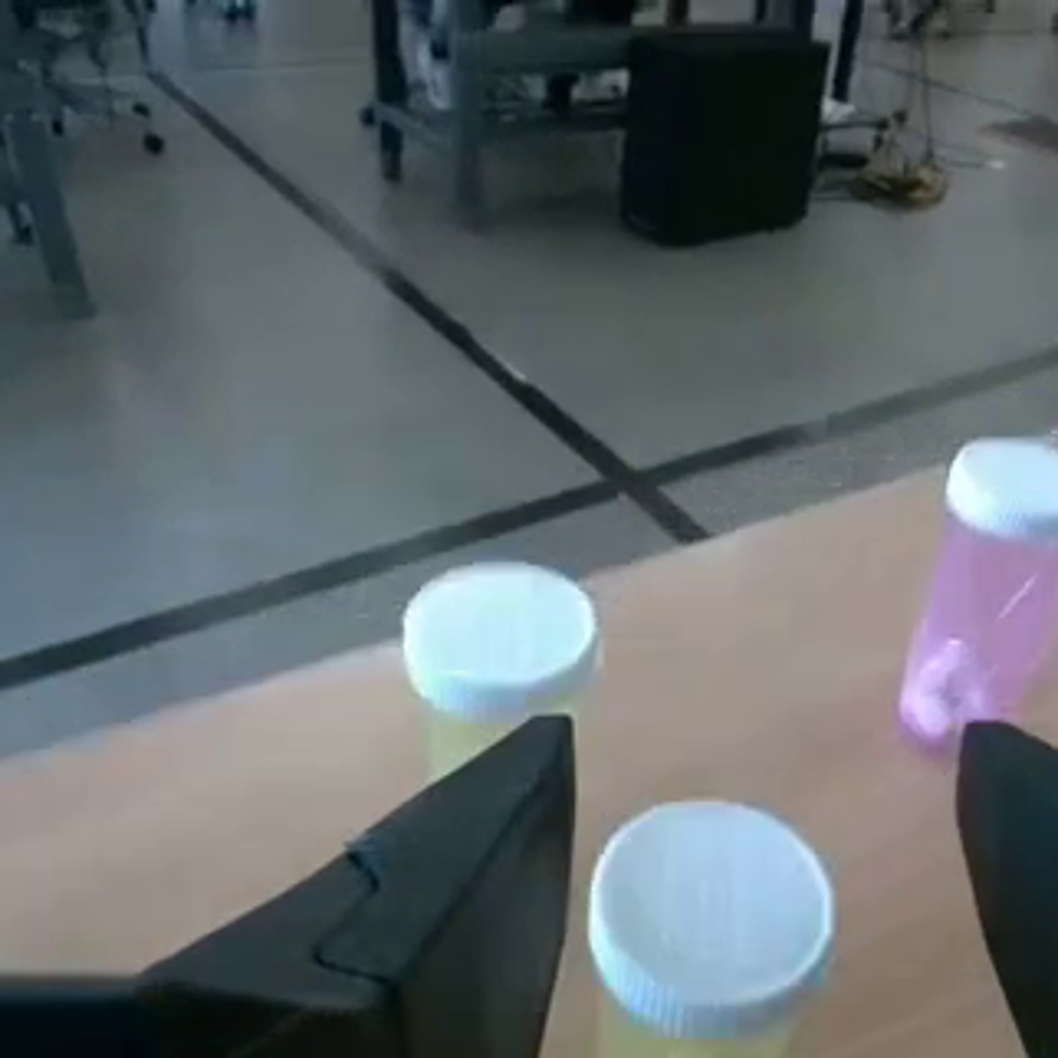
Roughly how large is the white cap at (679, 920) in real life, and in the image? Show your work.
Physical span ≈ 2.6 cm
Endpoints: (589, 920), (832, 920)
Span in pixels = 832 - 589 = 243 px
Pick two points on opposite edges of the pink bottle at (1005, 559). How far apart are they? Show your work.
Physical span ≈ 5.9 cm
Endpoints: (964, 725), (1035, 442)
Span in pixels = √((1035 - 964)² + (725 - 442)²) = 292 px
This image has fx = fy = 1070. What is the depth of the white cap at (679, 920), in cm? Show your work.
Depth = focal length · physical span / span in pixels = 1070 · 2.6 / 243 = 11.4 cm
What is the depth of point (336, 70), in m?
4.086
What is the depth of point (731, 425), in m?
2.304
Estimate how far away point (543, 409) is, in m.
2.261
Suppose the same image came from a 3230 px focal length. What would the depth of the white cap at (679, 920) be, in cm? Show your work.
Depth = focal length · physical span / span in pixels = 3230 · 2.6 / 243 = 34.6 cm
